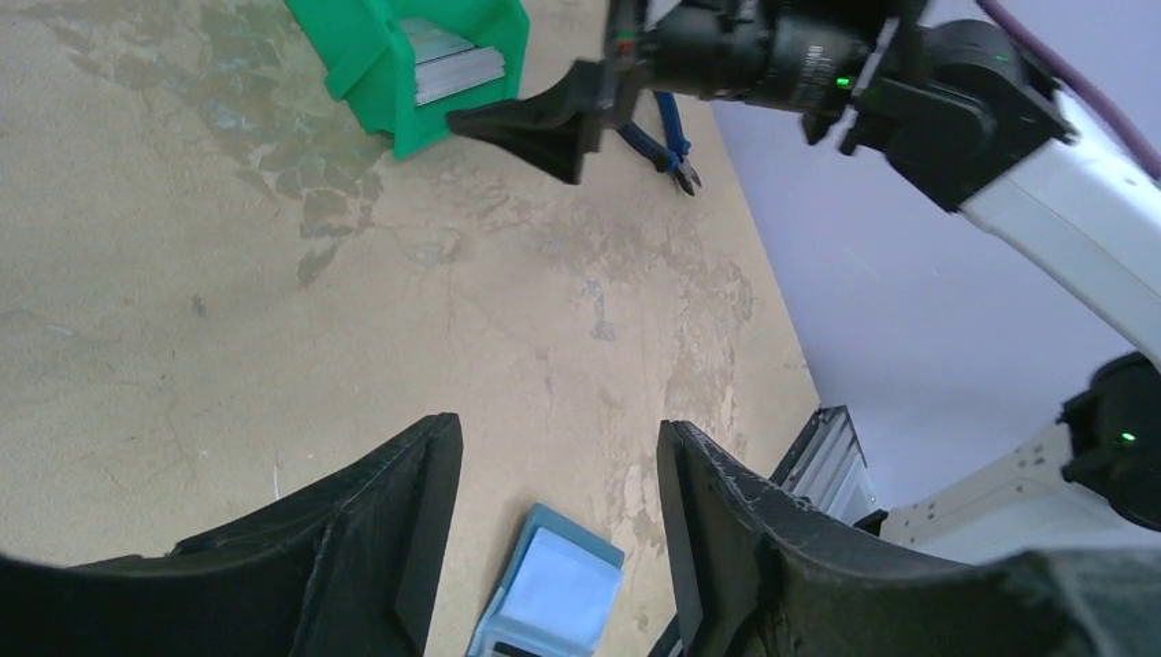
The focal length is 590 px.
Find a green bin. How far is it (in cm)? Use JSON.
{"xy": [352, 28], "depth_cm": 33.3}
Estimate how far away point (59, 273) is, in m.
0.26
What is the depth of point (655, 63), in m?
0.28
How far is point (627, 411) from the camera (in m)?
0.51
